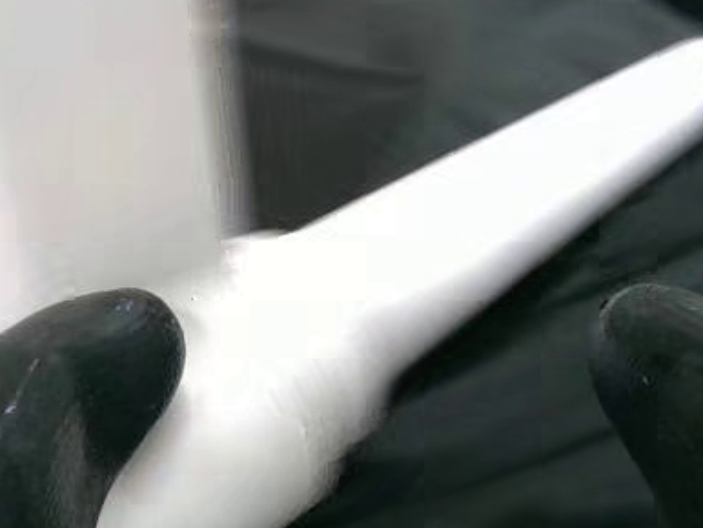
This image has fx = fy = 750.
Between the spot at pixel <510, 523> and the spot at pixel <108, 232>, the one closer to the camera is the spot at pixel <108, 232>.
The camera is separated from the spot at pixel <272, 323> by 118mm.
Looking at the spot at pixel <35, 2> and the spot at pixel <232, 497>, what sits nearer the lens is the spot at pixel <35, 2>.
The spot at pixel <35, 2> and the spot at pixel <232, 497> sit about 68mm from each other.
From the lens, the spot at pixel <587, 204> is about 198mm away.
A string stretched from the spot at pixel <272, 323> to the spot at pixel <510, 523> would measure 60mm.
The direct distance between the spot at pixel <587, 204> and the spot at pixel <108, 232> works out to 140mm.
